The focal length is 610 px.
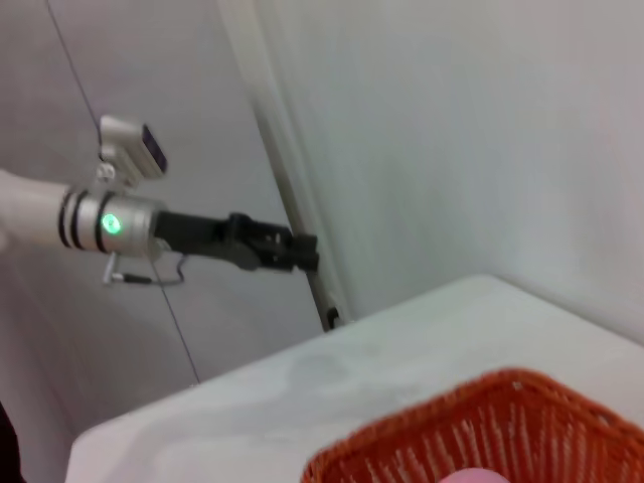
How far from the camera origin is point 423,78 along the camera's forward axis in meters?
0.840

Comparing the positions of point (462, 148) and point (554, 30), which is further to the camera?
point (462, 148)

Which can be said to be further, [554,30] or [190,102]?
[190,102]

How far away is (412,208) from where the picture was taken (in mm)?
1030

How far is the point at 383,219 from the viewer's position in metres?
1.170

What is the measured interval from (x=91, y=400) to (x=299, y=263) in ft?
4.570

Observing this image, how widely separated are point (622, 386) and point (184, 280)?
1.283 meters

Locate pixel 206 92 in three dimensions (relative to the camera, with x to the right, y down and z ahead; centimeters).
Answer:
(-29.4, -36.7, 147.9)

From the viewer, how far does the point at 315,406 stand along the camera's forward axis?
67.6cm

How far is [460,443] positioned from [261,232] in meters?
0.240

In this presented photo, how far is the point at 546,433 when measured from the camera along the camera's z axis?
434 millimetres

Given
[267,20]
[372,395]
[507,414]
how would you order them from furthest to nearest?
[267,20] > [372,395] > [507,414]

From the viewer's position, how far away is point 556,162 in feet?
2.140

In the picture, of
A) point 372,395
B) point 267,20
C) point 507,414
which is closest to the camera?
point 507,414

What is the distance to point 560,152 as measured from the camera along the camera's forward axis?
64.2cm

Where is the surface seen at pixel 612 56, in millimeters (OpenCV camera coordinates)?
(246, -162, 534)

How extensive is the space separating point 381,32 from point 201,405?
0.579 metres

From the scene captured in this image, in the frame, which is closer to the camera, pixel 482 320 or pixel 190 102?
pixel 482 320

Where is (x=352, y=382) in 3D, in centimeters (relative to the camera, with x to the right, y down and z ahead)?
(2.8, 16.0, 69.8)

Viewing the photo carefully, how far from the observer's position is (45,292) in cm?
161.2

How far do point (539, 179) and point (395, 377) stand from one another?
10.86 inches

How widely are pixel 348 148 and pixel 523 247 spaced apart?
1.677ft

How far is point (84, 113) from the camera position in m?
1.454
